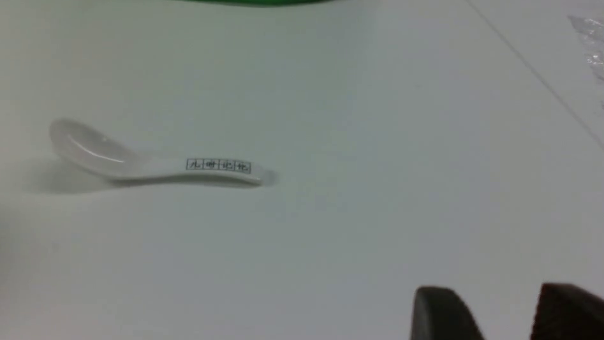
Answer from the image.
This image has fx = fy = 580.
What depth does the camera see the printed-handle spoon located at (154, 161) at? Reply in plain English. Along the camera's viewing axis, the printed-handle spoon located at (154, 161) is 36 centimetres out.
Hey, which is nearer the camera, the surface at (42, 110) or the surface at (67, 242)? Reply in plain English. Of the surface at (67, 242) and the surface at (42, 110), the one nearer the lens is the surface at (67, 242).
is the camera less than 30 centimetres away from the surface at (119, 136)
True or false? false
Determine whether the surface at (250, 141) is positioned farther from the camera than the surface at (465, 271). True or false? true
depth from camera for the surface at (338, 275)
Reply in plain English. From where the picture was taken, the surface at (338, 275) is about 31 centimetres away.
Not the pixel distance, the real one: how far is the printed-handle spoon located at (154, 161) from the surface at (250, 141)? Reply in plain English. The straight-line distance between the printed-handle spoon located at (154, 161) and the surface at (250, 141) is 7 centimetres.
